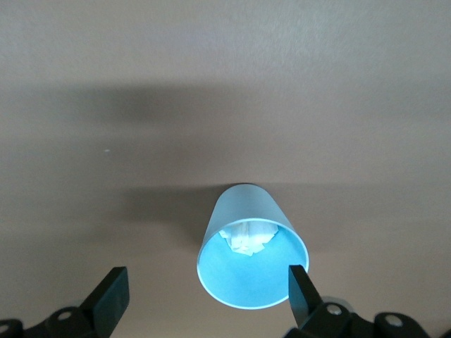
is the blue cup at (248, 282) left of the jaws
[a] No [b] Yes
a
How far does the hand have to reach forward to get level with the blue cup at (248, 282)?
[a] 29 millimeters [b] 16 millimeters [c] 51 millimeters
c
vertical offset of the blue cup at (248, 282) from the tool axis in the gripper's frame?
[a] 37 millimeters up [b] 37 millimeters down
b
